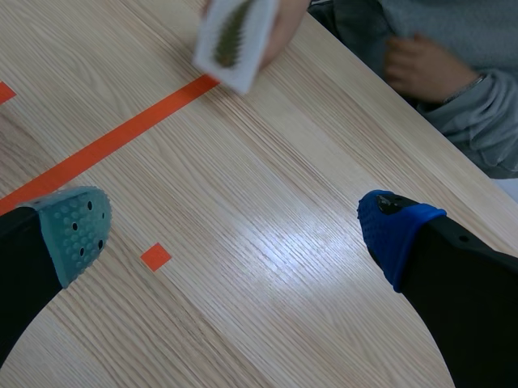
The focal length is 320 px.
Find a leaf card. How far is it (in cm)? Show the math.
Location: (233, 36)
Opposite edges: (199, 29), (263, 48)
Size in the image = sqrt((263 - 199)^2 + (48 - 29)^2) = 67 px
Actual size ≈ 6.8 cm
Depth = focal length * actual size / size in the image = 320 * 6.8 / 67 = 32.5 cm
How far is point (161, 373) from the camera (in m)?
0.256
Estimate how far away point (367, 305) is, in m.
0.328
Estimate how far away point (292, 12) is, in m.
0.332
